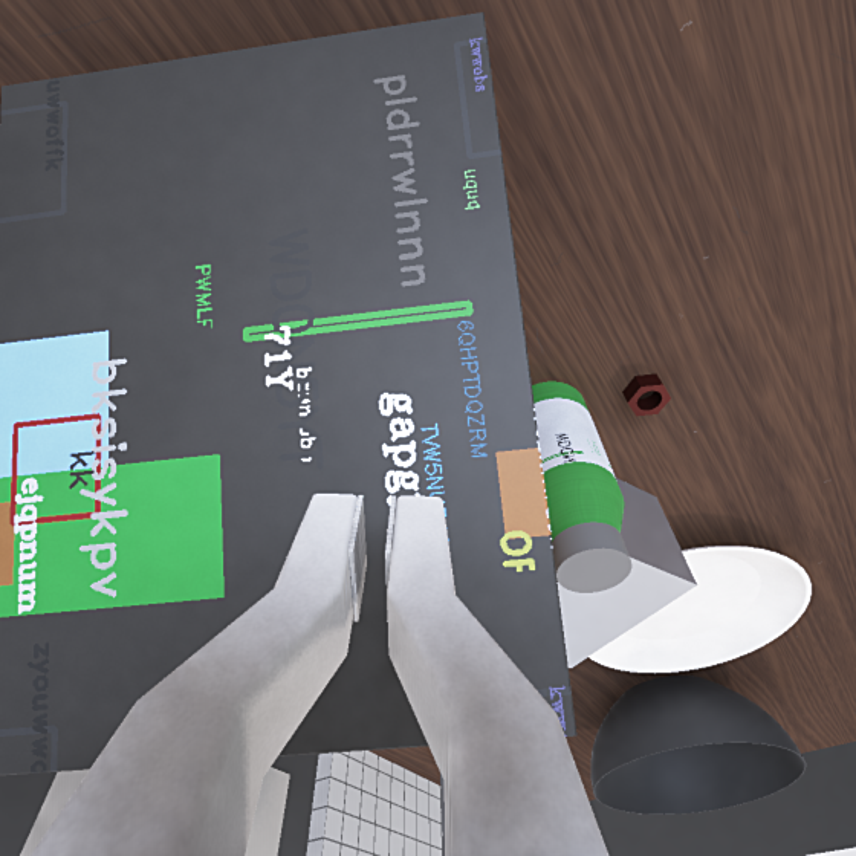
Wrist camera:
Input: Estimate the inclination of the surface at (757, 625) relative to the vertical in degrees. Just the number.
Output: 60
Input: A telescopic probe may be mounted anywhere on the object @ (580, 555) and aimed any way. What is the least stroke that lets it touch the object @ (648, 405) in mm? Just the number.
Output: 20
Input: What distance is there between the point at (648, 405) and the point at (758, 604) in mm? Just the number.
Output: 234
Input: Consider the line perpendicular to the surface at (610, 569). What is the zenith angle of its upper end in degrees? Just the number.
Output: 0
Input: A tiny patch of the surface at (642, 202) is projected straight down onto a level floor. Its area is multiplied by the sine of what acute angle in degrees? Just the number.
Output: 90
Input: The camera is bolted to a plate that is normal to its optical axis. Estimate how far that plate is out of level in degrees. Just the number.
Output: 40
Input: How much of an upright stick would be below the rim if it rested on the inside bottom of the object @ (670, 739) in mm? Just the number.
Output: 69
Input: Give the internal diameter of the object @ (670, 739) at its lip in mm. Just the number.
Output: 174
